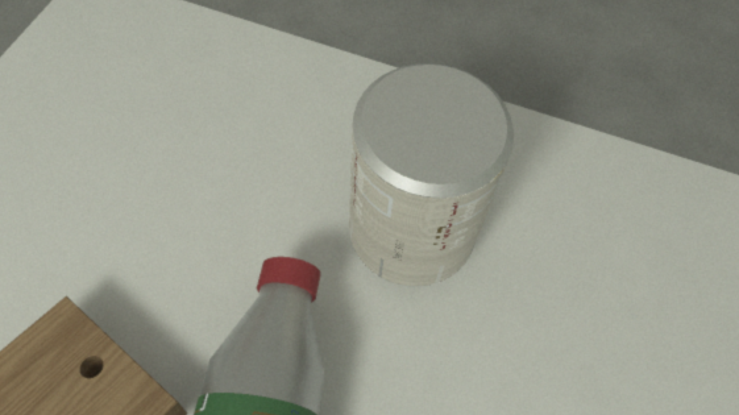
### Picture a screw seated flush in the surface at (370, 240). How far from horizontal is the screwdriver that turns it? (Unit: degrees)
0

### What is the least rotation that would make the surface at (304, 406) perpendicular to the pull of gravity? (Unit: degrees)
54

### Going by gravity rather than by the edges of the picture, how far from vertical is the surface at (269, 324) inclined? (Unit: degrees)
67

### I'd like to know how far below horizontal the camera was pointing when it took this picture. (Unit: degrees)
62

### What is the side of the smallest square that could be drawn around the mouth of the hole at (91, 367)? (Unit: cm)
1.0

